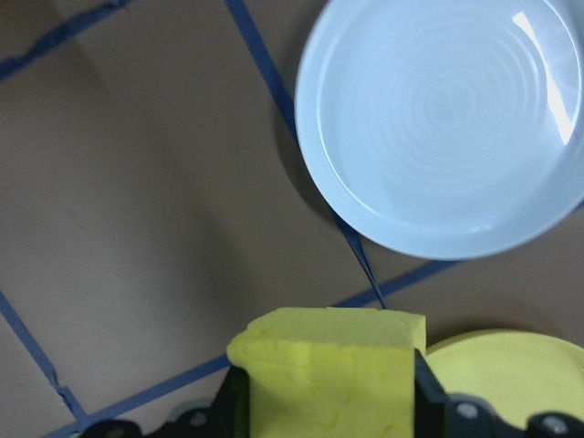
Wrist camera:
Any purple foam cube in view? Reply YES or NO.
NO.

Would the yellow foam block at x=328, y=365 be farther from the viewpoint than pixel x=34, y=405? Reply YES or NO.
NO.

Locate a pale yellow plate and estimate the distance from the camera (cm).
x=498, y=365, 28.8 centimetres

